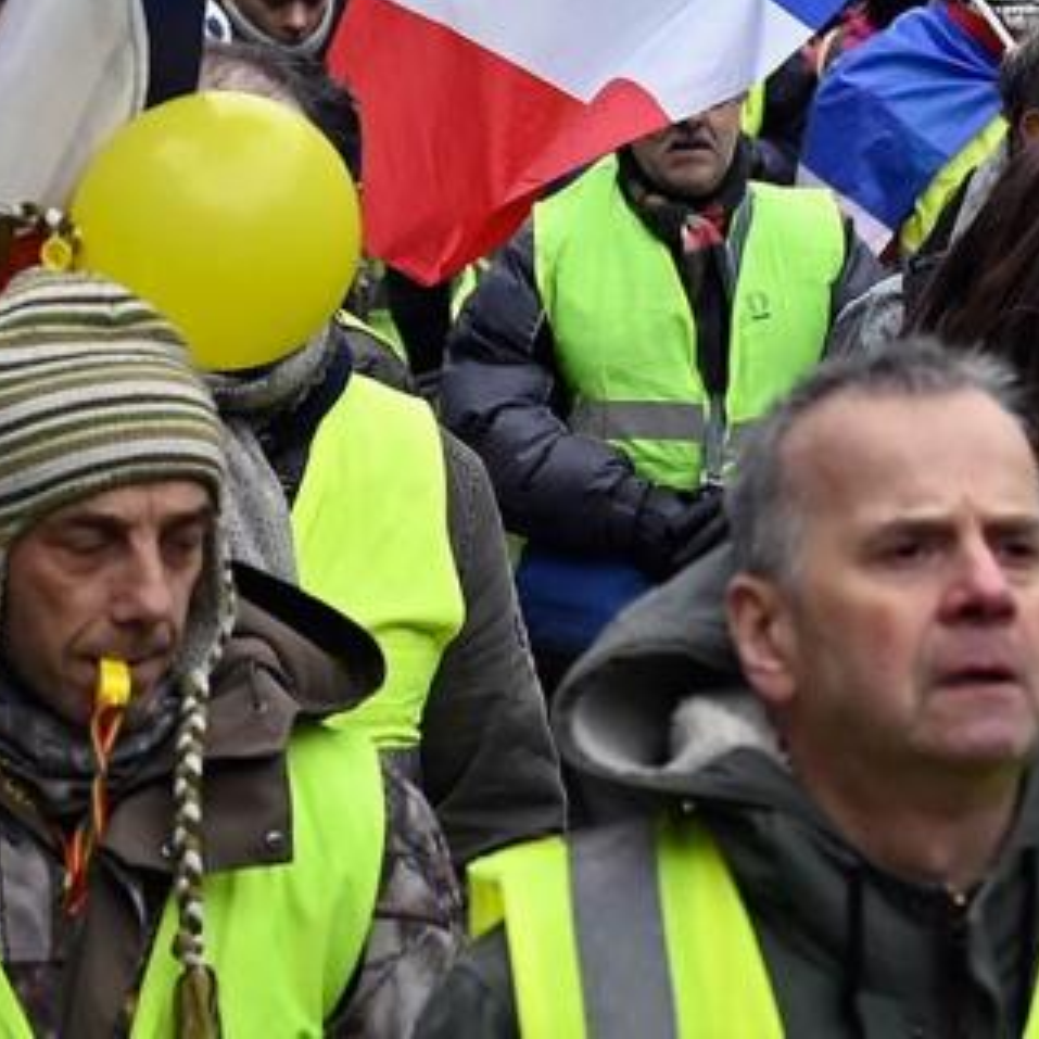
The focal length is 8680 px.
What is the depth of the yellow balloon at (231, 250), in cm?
791.0
